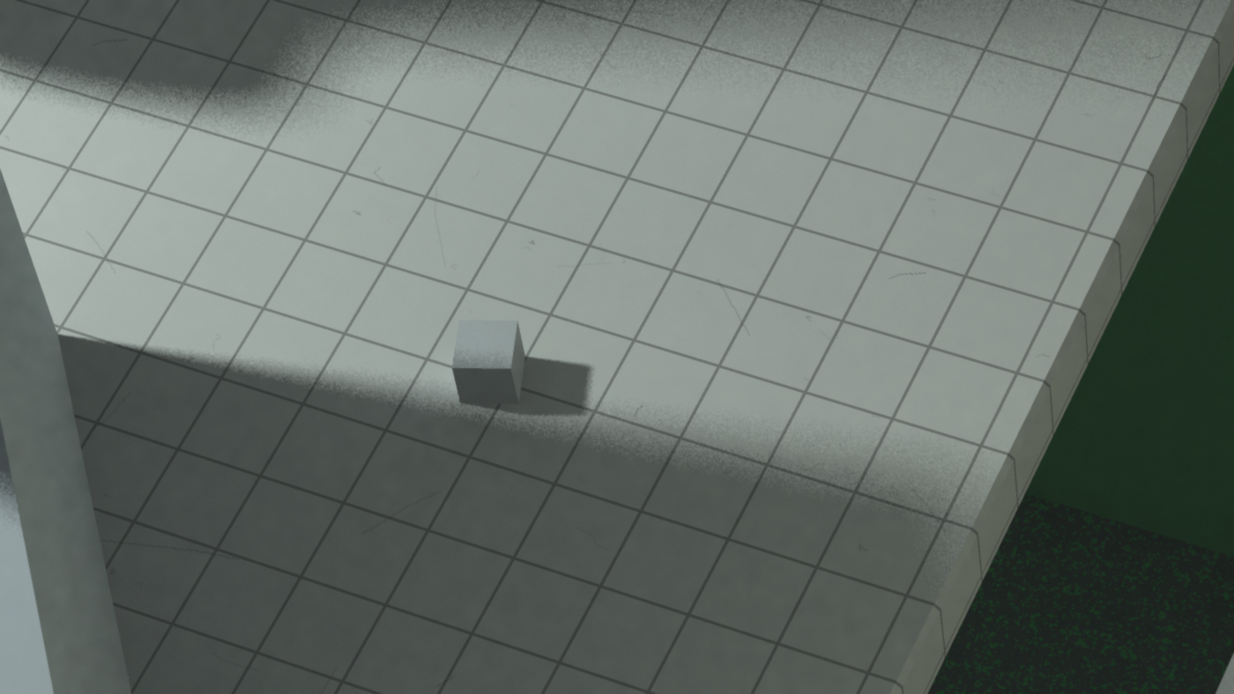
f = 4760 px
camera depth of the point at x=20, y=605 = 1.2 meters
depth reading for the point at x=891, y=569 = 1.4 meters
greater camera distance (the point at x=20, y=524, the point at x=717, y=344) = The point at x=717, y=344
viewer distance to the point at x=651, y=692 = 1.4 meters
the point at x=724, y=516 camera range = 1.5 meters
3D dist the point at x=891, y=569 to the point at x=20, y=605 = 0.3 meters
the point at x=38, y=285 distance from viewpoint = 1.5 meters
